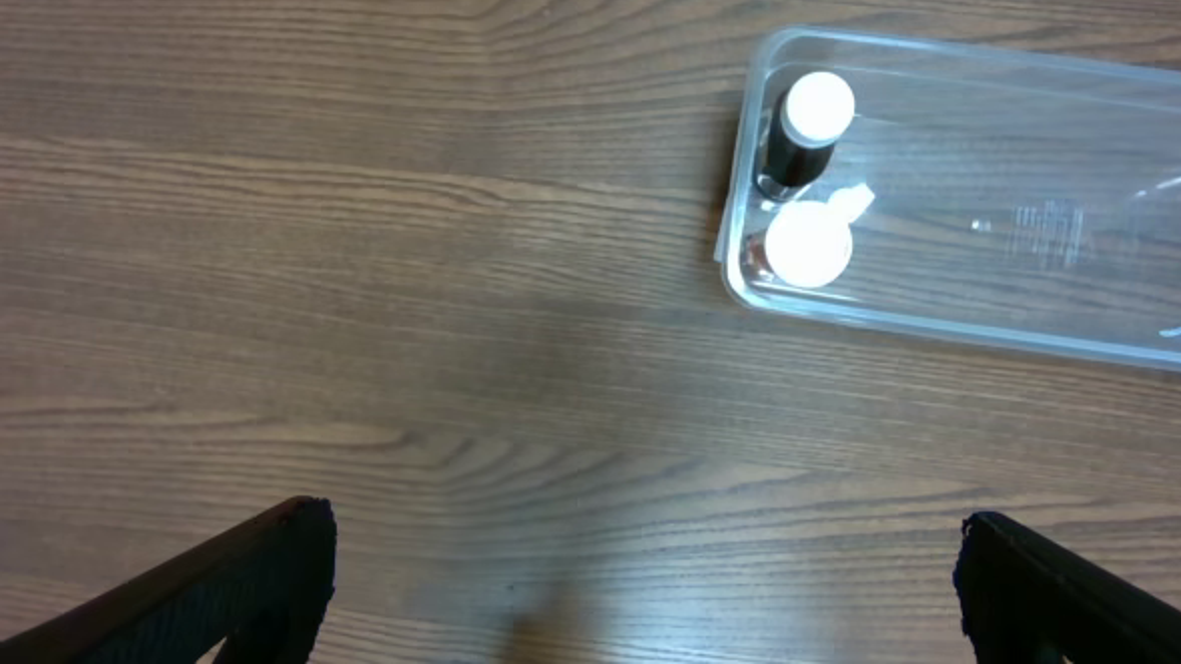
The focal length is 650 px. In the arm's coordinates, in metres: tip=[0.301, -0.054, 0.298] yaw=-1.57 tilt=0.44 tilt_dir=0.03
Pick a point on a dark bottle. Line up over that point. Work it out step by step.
Dark bottle: at (813, 113)
Where the gripper would land: (647, 351)
Error right in the image: about 0.071 m
Error up in the image: about 0.114 m
Image right, in the arm's axes = (cos(yaw), sin(yaw)) = (cos(-1.57), sin(-1.57)) = (0.001, -1.000)
Image up, in the arm's axes = (-sin(yaw), cos(yaw)) = (1.000, 0.001)
Move = error right * image right + error up * image up = 0.071 * (0.001, -1.000) + 0.114 * (1.000, 0.001) = (0.114, -0.071) m
New position = tip + move = (0.301, -0.054) + (0.114, -0.071) = (0.415, -0.125) m
Distance to move = sqrt(0.114^2 + (-0.071)^2) = 0.134 m
Lined up before the move (within 0.02 m)? 0.134 >= 0.02, so no
